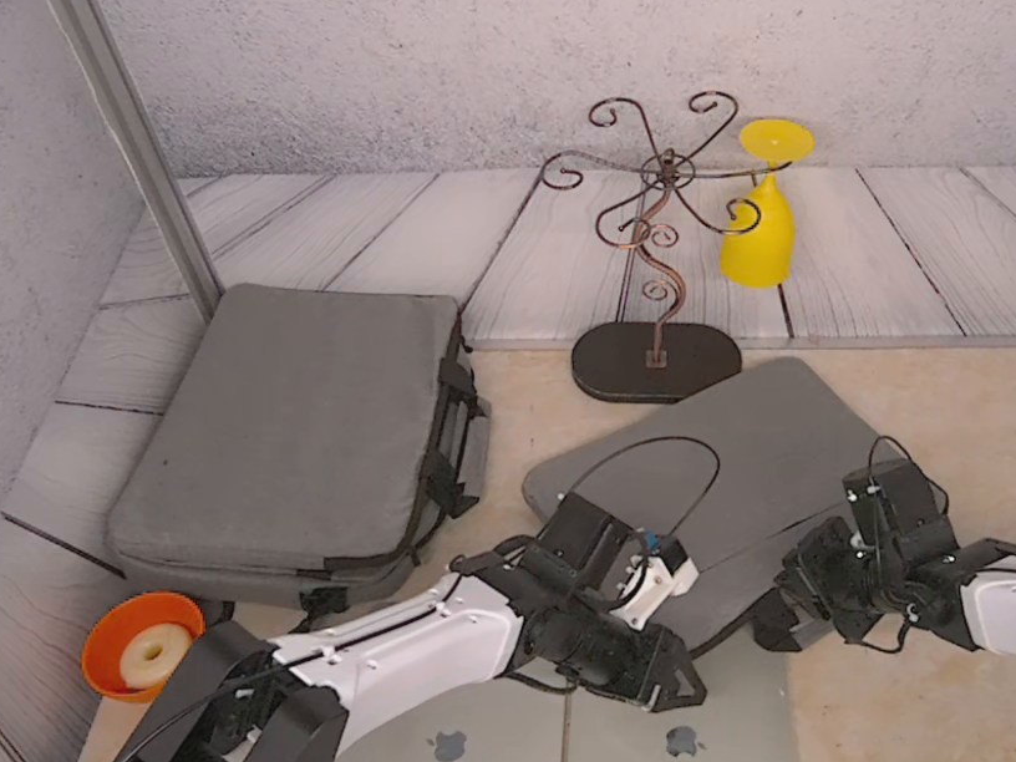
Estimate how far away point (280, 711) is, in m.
0.461
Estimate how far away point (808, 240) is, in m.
1.157
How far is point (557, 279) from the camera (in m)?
1.197
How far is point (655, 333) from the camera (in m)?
1.152
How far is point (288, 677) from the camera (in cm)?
48.9
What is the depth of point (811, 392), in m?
1.156
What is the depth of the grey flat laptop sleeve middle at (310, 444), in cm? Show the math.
Actual size ~ 34.7 cm
Edge pixels: (150, 434), (470, 454)
Size in the image = sqrt((470 - 150)**2 + (454 - 434)**2) = 321 px
Focal length ~ 940 px
Depth = focal length * actual size / size in the image = 940 * 34.7 / 321 = 101.6 cm
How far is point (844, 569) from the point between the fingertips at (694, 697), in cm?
17.7
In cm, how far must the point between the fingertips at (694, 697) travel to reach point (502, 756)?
19.1
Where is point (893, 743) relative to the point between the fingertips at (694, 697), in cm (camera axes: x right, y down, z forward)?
19.4, 6.1, 5.5
